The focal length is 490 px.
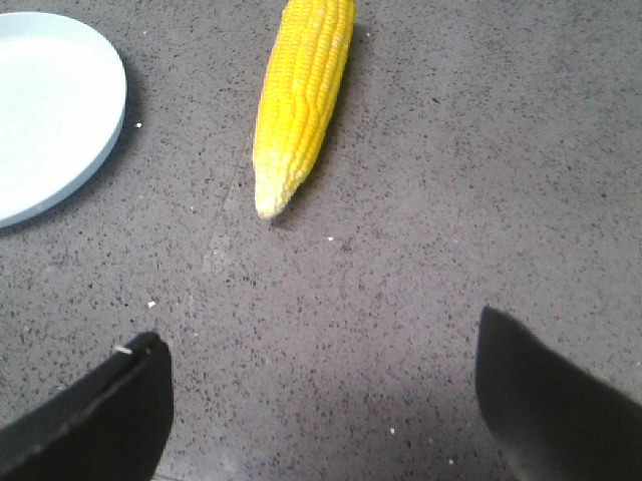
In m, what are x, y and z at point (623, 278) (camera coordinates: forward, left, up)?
(0.292, -0.179, -0.029)

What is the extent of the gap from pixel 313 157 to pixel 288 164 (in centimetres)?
2.1

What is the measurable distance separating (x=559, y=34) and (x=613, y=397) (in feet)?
1.236

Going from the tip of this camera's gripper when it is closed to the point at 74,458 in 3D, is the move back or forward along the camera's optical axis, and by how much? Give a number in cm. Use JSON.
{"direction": "back", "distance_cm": 4.2}

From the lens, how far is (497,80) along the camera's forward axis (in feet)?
1.189

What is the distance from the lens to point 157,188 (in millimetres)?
324

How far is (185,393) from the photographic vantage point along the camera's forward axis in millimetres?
266

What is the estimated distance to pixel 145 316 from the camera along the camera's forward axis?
11.25 inches

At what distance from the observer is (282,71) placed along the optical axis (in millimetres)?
314

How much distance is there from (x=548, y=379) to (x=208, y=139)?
29.4cm

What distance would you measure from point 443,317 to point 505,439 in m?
0.181

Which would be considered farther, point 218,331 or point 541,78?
point 541,78

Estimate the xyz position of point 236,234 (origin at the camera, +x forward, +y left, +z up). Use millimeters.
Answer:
(308, 51, -4)

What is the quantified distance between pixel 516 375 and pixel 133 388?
0.242 ft

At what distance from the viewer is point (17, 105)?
0.351m

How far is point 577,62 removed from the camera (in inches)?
14.54

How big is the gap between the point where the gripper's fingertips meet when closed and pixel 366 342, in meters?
0.165

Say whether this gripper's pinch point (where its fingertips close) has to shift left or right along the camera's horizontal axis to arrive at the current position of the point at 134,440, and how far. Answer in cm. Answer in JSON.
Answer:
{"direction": "left", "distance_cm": 3.8}

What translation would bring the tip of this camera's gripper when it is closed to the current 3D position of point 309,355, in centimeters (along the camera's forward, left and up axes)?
(15.7, 0.8, -3.8)

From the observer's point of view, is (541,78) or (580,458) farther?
(541,78)

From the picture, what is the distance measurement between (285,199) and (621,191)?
8.45 inches

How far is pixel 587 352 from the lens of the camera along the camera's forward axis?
0.273 meters

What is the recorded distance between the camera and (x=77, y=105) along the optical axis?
0.349 metres

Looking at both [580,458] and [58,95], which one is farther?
[58,95]

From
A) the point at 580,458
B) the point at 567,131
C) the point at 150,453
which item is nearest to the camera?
the point at 580,458

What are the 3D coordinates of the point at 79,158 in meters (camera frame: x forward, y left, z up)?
(0.326, 0.156, 0.046)

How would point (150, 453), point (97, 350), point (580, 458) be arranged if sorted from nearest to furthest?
point (580, 458)
point (150, 453)
point (97, 350)
